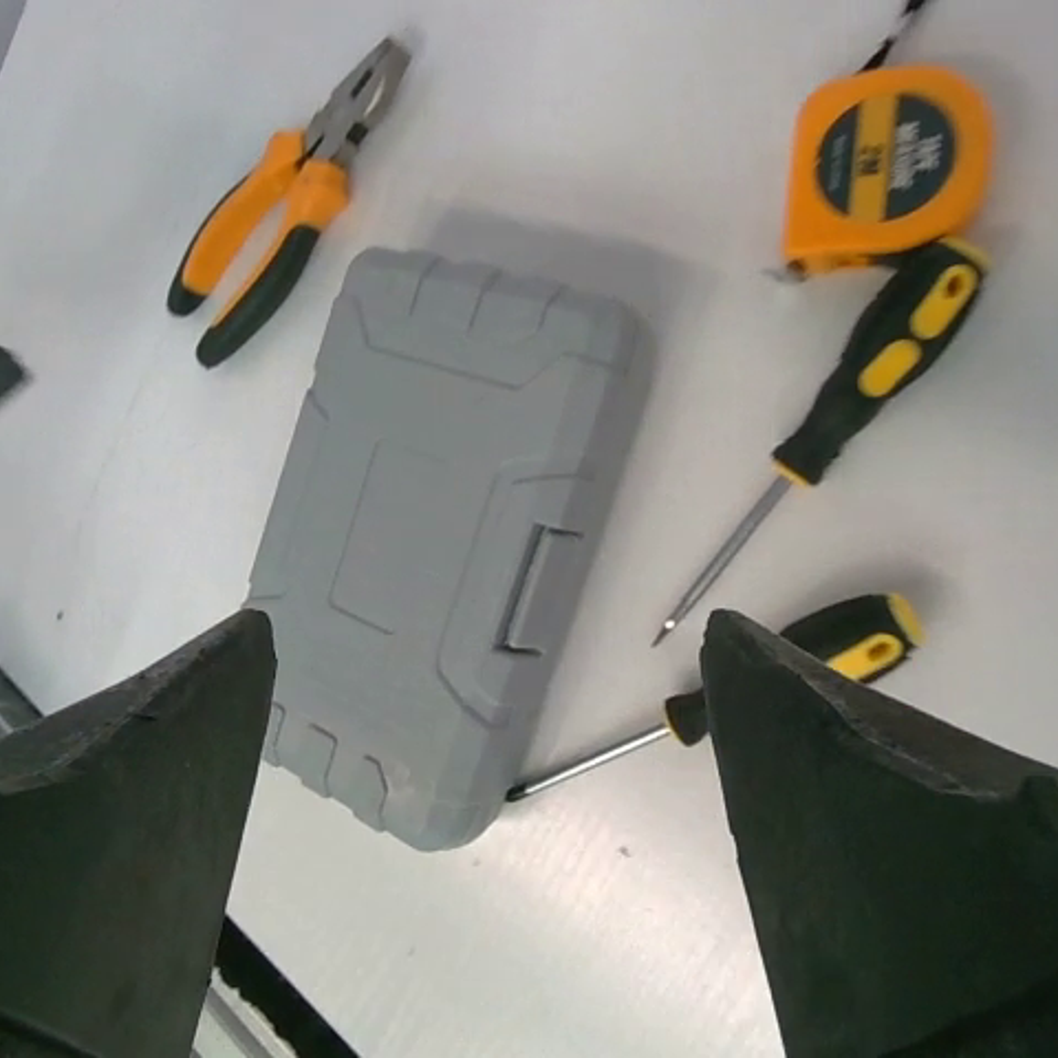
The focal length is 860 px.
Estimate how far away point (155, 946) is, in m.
0.10
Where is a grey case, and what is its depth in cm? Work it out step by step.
Location: (472, 413)
Edge pixels: (349, 808), (513, 275)
Size in pixels = sqrt((513 - 349)^2 + (808 - 275)^2) = 558 px
Physical size ≈ 19.2 cm
Depth = focal length * physical size / size in pixels = 860 * 19.2 / 558 = 29.6 cm
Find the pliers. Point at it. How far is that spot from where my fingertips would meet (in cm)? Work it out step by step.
Where the fingertips would meet: pixel (485, 626), depth ≈ 14.9 cm
Pliers: pixel (305, 164), depth ≈ 37.0 cm
Ahead = object depth - fingertip depth = 37.0 - 14.9 = 22.1 cm
Right of the fingertips ≈ -8.1 cm
Down from the fingertips ≈ -17.4 cm
Straight-line distance = sqrt(ahead^2 + right^2 + down^2) = sqrt(22.1^2 + (-8.1)^2 + (-17.4)^2) = 29.3 cm
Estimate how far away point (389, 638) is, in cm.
29.8
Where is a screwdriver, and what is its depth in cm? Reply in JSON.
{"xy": [918, 314], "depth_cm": 25.1}
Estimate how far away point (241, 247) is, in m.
0.41
